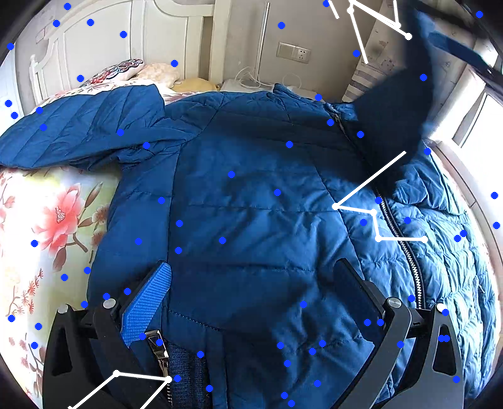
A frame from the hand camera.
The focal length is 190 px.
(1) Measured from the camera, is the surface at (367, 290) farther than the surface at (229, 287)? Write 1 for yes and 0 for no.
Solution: 0
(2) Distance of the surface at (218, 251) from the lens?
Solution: Around 12 cm.
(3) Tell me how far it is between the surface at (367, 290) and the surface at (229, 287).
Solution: I get 7 cm.
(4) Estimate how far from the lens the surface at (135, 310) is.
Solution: Maybe 6 cm.
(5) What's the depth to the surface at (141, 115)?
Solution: Somewhere near 17 cm.
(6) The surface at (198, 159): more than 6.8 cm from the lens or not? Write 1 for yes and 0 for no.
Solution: 1
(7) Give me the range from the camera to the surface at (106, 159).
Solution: I'd estimate 14 cm.
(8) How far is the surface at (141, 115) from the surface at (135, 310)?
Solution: 19 cm
